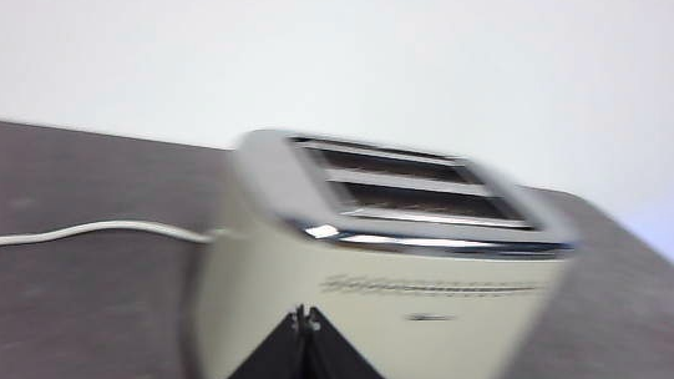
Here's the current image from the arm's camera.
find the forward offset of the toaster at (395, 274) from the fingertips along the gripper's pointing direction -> 186 mm
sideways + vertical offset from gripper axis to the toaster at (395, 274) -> 54 mm right, 80 mm down
